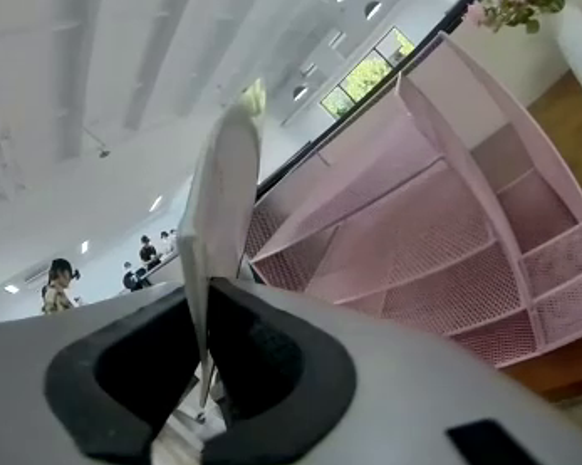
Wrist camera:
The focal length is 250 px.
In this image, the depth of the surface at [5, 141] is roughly 1.70 m.
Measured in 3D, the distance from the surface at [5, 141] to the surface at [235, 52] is 4.33 m.
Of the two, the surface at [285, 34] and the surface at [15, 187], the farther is the surface at [285, 34].
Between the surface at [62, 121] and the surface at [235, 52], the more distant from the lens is the surface at [235, 52].
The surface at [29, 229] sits 3.25 m from the camera.
